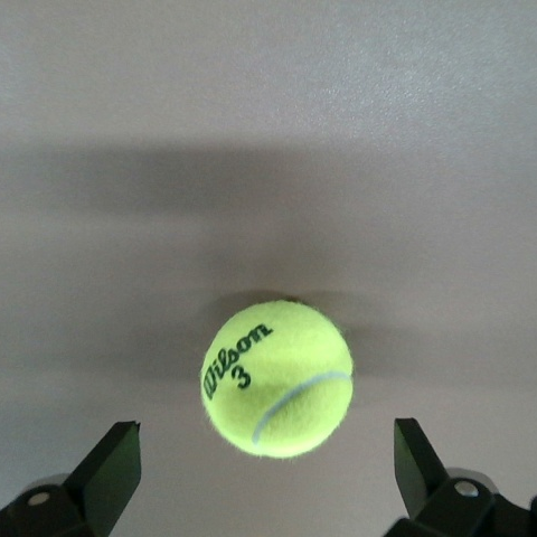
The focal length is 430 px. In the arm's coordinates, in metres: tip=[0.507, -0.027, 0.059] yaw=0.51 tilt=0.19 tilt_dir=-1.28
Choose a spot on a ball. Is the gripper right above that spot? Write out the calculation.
Ball: at (279, 377)
Going straight down, the gripper lands at: (268, 421)
Offset right in the image ≈ 0.004 m
Offset up in the image ≈ 0.017 m
Image right, in the arm's axes = (cos(yaw), sin(yaw)) = (cos(0.51), sin(0.51)) = (0.873, 0.488)
Image up, in the arm's axes = (-sin(yaw), cos(yaw)) = (-0.488, 0.873)
Move = offset right * image right + offset up * image up = 0.004 * (0.873, 0.488) + 0.017 * (-0.488, 0.873) = (-0.005, 0.017) m
New position = tip + move = (0.507, -0.027) + (-0.005, 0.017) = (0.502, -0.010) m
Distance to move = sqrt((-0.005)^2 + 0.017^2) = 0.018 m
Lined up (within 0.02 m)? 0.018 < 0.02, so yes
